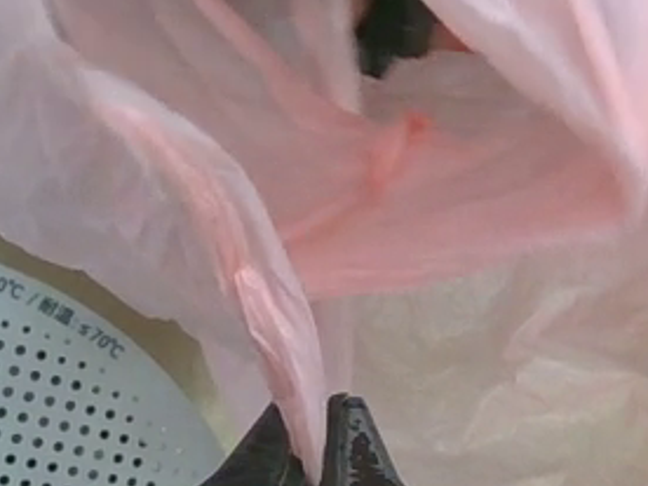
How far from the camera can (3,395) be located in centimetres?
21.9

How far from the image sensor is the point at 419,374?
308 millimetres

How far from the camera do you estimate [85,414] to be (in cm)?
22.6

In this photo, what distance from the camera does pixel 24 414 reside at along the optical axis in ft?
0.735

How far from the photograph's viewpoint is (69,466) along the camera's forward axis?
0.225m
